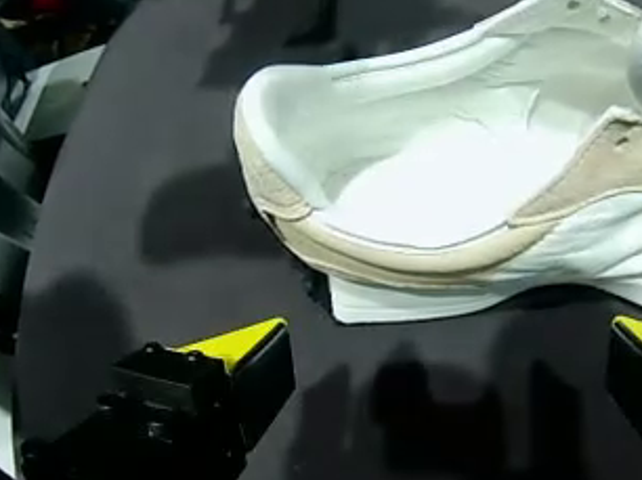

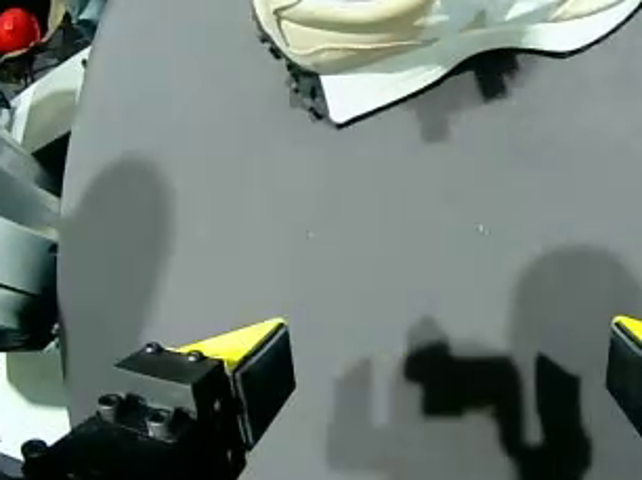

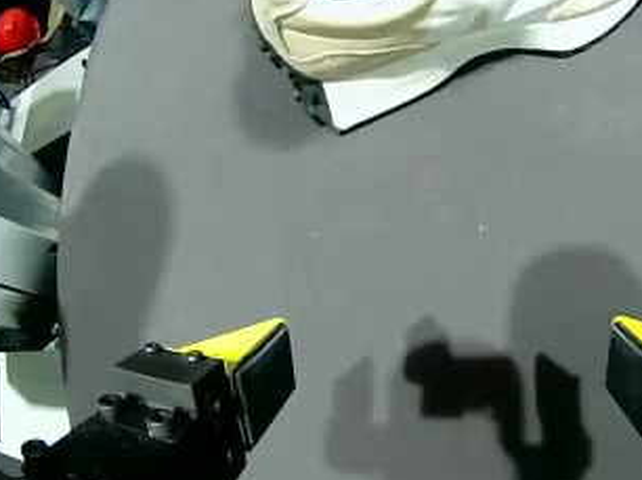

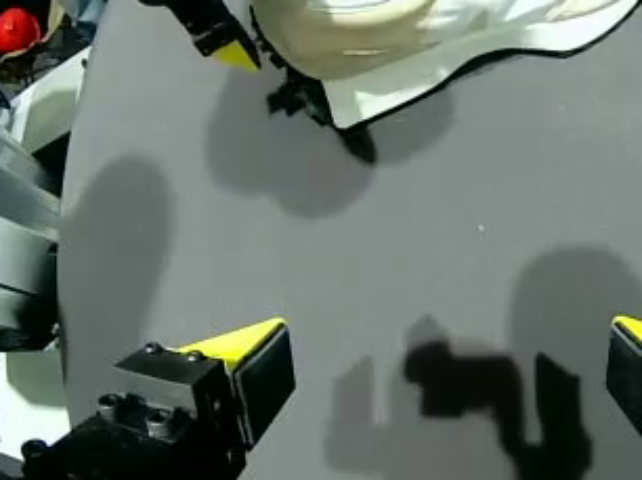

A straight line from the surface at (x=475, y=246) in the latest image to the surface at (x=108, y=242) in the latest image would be 28 cm long.
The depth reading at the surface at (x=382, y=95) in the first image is 16 cm.
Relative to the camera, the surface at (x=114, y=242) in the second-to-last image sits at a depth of 33 cm.
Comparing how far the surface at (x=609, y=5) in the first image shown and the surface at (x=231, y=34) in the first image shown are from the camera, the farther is the surface at (x=231, y=34) in the first image shown.
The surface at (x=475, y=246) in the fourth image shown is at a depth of 23 cm.
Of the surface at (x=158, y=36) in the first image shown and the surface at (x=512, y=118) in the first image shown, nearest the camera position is the surface at (x=512, y=118) in the first image shown.
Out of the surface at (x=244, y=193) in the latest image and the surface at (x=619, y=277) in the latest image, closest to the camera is the surface at (x=619, y=277) in the latest image.
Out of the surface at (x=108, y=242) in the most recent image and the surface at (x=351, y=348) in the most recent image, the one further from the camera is the surface at (x=108, y=242) in the most recent image.
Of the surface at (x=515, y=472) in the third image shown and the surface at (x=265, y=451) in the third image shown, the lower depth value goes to the surface at (x=515, y=472) in the third image shown.
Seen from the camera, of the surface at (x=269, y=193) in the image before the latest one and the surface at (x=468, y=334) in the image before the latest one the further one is the surface at (x=269, y=193) in the image before the latest one.
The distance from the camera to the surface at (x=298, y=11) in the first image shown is 31 cm.
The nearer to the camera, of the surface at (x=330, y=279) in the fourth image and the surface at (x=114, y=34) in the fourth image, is the surface at (x=330, y=279) in the fourth image.
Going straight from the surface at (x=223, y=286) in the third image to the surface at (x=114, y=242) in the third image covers 12 cm.
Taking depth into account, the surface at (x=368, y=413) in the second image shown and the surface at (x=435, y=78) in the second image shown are 20 cm apart.
